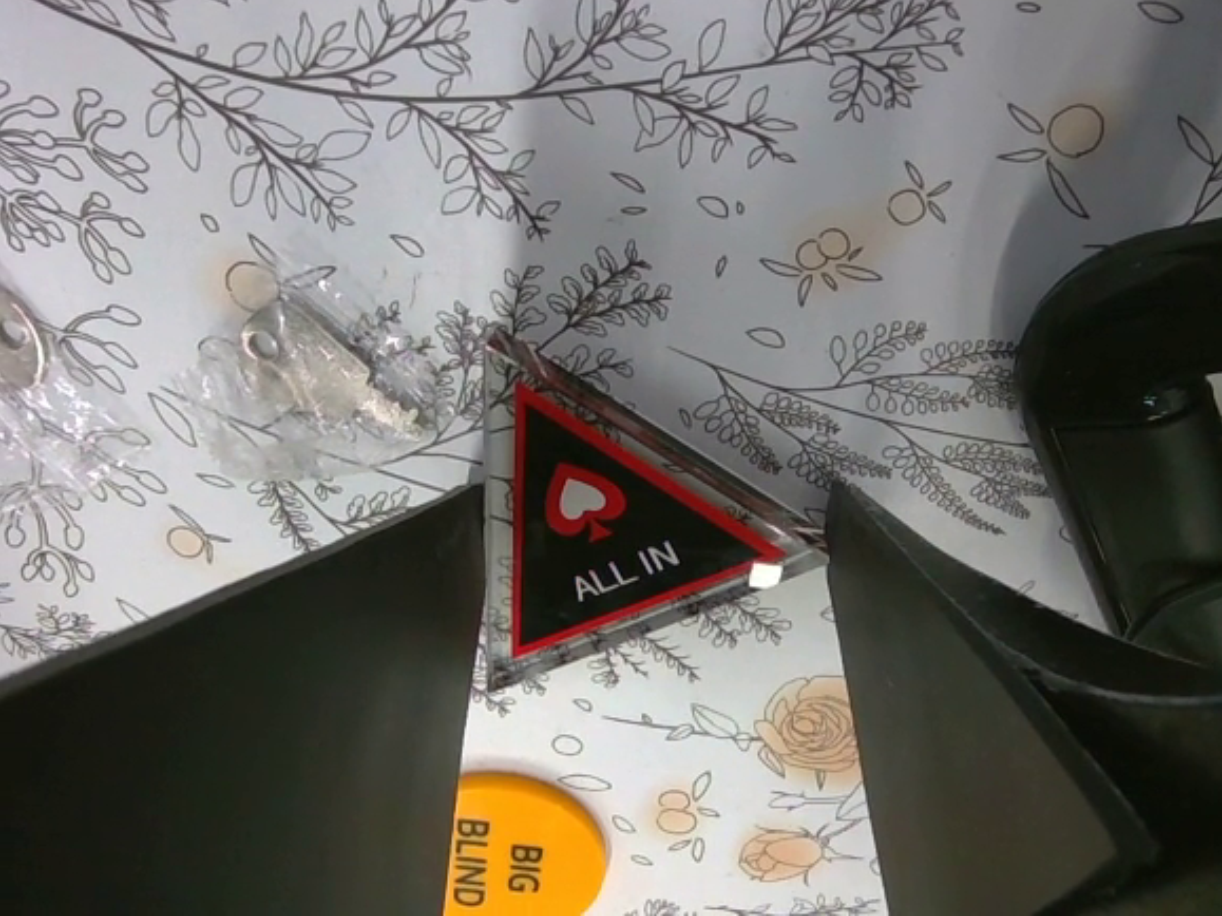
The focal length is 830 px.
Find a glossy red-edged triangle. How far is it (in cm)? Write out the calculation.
Location: (615, 541)
Endpoints: (513, 520), (737, 520)
Size in pixels = 737 - 513 = 224 px
Real size ≈ 3.9 cm
Depth = focal length * real size / size in pixels = 830 * 3.9 / 224 = 14.5 cm
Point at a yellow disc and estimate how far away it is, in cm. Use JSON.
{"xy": [530, 851], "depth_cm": 18.3}
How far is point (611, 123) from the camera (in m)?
0.127
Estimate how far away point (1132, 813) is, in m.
0.057
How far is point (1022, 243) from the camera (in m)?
0.134
